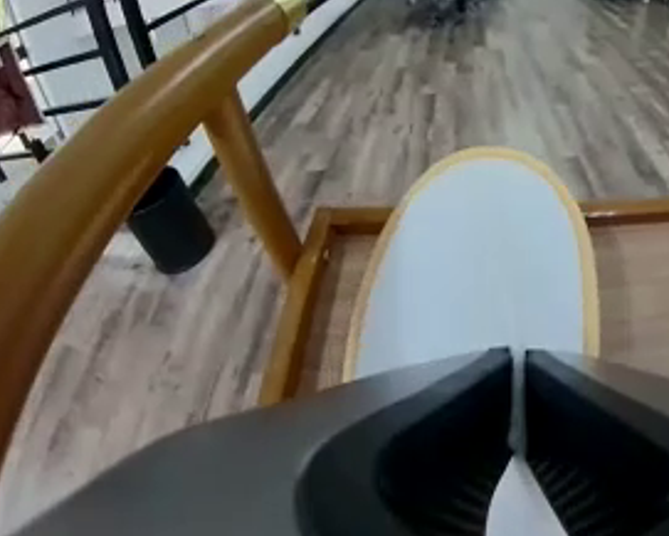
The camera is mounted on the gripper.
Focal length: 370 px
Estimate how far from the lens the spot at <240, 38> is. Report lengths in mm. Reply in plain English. From the lens, the spot at <240, 38> is about 161 mm away.
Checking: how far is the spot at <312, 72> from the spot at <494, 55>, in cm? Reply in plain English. distance from the spot at <312, 72> to the spot at <494, 55> is roughly 113.3 cm
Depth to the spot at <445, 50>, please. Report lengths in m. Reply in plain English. Along the camera's viewing axis, the spot at <445, 50> is 2.031 m out.
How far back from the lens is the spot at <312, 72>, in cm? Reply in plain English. The spot at <312, 72> lies at roughly 214.8 cm from the camera.
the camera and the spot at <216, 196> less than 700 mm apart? no
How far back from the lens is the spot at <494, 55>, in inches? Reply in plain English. Seen from the camera, the spot at <494, 55> lies at a depth of 73.4 in.
